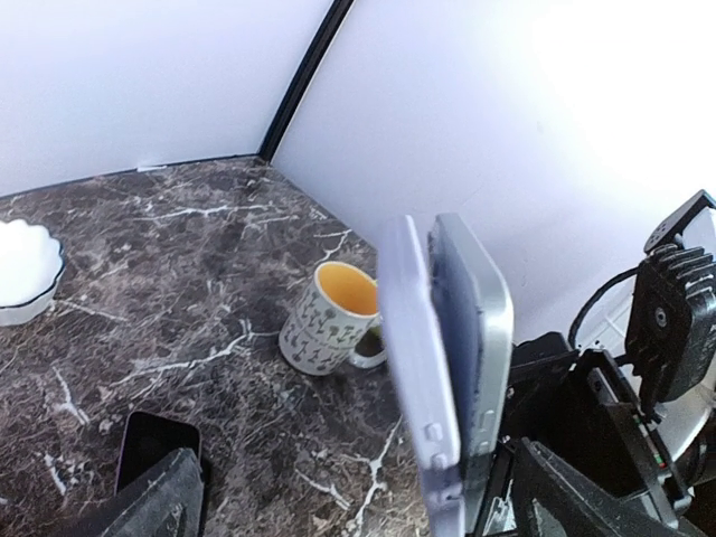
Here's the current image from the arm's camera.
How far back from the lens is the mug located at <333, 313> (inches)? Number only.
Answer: 15.6
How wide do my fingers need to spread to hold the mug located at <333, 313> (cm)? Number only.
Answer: 8.1
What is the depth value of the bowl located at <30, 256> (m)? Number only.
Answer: 0.337
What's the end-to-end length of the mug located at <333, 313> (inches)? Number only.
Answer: 5.5
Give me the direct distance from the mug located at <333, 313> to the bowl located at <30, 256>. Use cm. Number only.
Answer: 36.1
